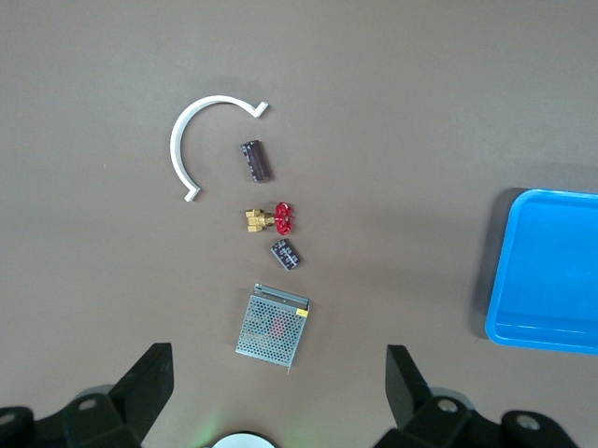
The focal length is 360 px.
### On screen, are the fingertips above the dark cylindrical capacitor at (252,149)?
No.

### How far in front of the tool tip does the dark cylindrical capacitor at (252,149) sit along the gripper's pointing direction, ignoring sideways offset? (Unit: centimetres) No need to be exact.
41 centimetres ahead.

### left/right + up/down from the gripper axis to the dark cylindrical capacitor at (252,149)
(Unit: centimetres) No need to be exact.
It's 7 centimetres left and 15 centimetres up in the gripper's frame.

